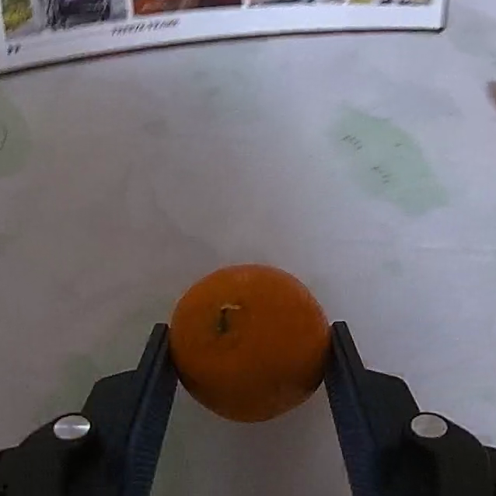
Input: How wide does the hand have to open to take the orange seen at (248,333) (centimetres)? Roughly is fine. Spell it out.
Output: four centimetres
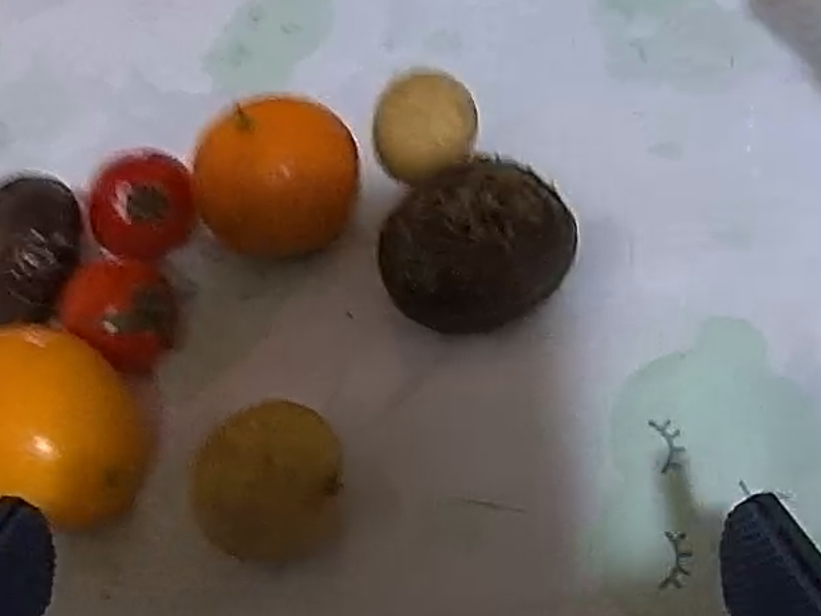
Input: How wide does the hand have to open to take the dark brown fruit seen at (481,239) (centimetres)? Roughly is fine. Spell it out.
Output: four centimetres
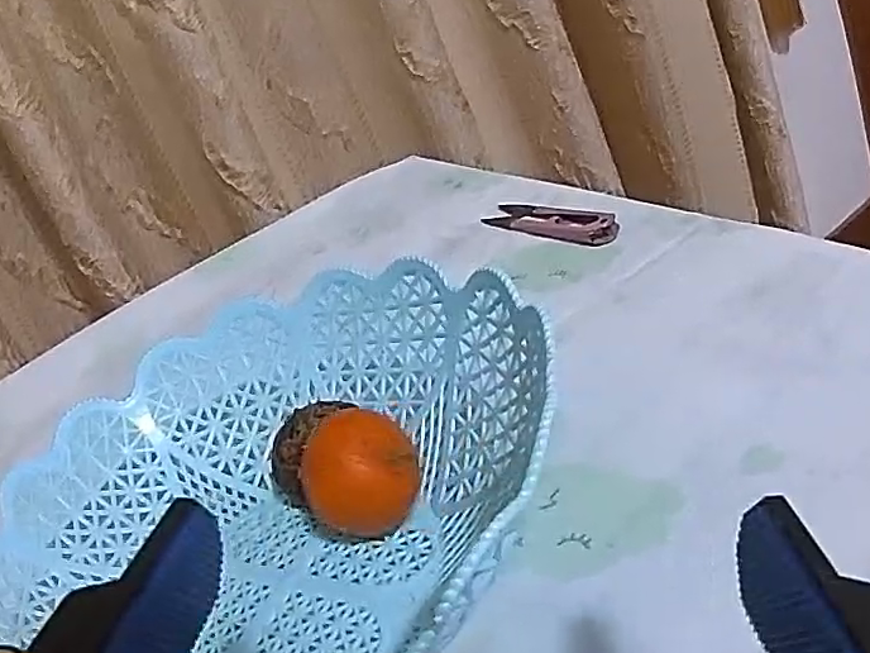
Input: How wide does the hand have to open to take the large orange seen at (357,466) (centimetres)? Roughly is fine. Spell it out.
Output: four centimetres
